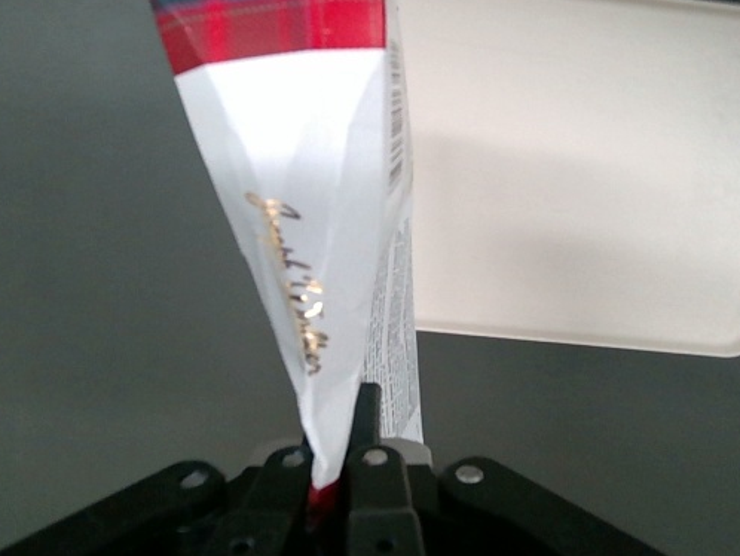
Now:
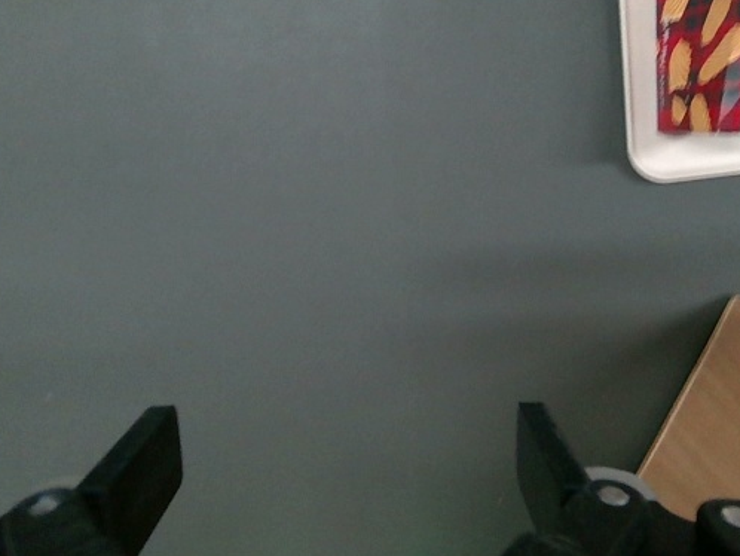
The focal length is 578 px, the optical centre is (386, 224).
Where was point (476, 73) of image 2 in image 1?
[145, 152]
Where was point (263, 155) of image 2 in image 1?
out of view
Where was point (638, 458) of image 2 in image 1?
out of view
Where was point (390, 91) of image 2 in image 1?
[37, 149]
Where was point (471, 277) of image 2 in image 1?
[111, 380]
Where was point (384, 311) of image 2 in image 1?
[1, 398]
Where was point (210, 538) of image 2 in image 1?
out of view
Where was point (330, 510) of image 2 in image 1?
out of view
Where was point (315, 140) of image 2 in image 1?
out of view
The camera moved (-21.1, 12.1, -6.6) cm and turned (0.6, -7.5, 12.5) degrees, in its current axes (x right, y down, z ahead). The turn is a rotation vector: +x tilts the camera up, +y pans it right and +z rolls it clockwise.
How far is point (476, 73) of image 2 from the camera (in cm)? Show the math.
In image 1: (145, 152)
Lens distortion: small
Corrected for the turn = (145, 152) rotated by (-0.6, 7.5, -12.5) degrees = (221, 205)
Shift in x = 221 - 476 = -255 px
Pixels from centre = 221 - 386 = -165 px
Depth = (focal length * move right - pixels from centre * move ahead) / shift = (578 * (-21.1) - (-165) * (-6.6)) / (-255) = (-12195.8 - 1089) / (-255) = -13284.8 / (-255) = 52.1 cm
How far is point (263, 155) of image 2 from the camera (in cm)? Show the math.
In image 1: out of view, so can't triangulate
Depth by eye ~ 54.1 cm
